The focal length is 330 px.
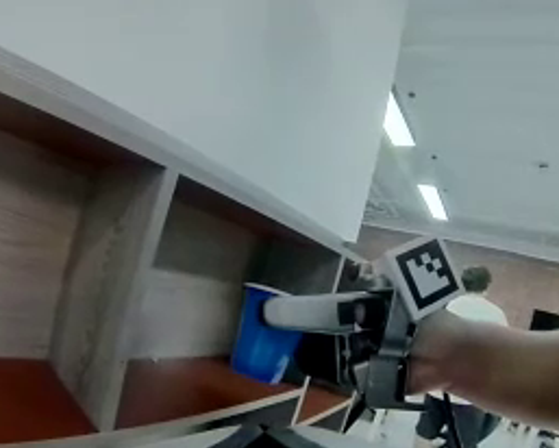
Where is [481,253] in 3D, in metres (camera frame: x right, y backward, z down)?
(3.097, -4.616, 0.386)

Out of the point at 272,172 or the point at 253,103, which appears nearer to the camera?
the point at 253,103

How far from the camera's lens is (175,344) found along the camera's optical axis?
405 mm

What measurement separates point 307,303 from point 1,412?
24.7 centimetres

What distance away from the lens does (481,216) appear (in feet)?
14.724

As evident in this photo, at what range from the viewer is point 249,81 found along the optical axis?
0.456 meters

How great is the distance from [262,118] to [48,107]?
363mm

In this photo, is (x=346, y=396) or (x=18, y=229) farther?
(x=346, y=396)

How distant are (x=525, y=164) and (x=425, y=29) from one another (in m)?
1.896

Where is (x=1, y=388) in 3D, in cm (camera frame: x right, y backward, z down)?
(-22.2, -19.0, 12.6)

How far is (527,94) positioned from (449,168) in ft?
5.134

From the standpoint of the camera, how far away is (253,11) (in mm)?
443

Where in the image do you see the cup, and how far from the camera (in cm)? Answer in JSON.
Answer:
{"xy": [262, 331], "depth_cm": 26.2}

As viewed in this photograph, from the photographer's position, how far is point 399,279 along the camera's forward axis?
0.267 m

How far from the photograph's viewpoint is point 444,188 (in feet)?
13.591

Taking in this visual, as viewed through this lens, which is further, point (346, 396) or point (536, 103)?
point (536, 103)

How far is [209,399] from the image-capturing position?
31.6 cm

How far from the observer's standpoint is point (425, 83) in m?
2.410
